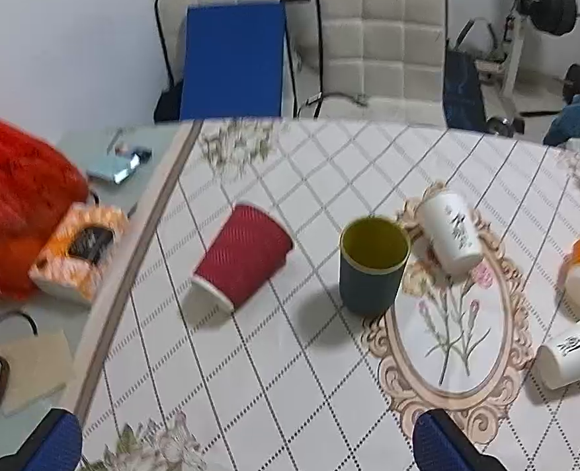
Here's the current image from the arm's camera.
**Question:** Could you figure out which of the patterned tablecloth at pixel x=282, y=439 and the red ribbed cup at pixel x=241, y=257 is farther away?
**Answer:** My answer is the red ribbed cup.

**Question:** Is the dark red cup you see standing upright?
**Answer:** No, the dark red cup is lying on its side.

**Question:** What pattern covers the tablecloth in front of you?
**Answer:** It has a diamond grid of thin lines, with floral and ornamental designs.

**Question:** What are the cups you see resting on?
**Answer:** A patterned tablecloth

